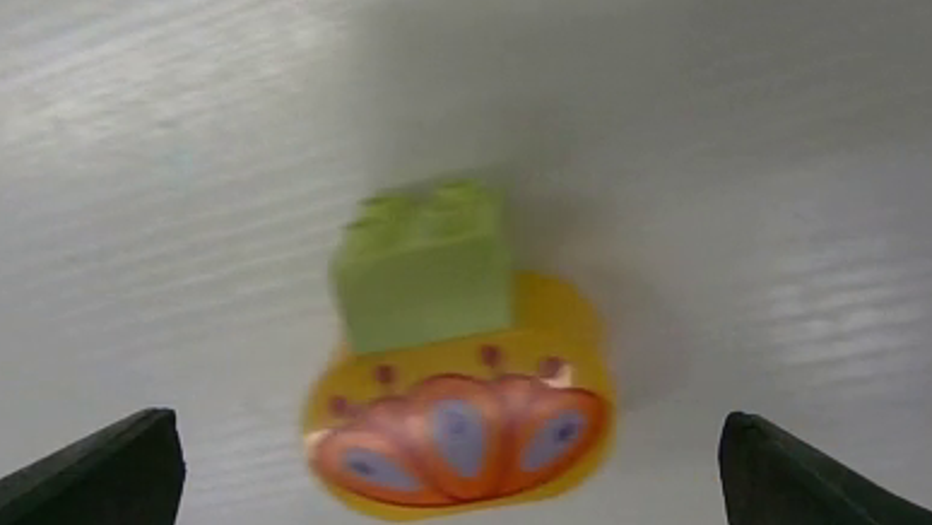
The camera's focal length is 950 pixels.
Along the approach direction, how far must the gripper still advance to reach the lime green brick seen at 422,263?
About 0.038 m.
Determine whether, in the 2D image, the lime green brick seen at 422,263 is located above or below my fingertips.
Above.
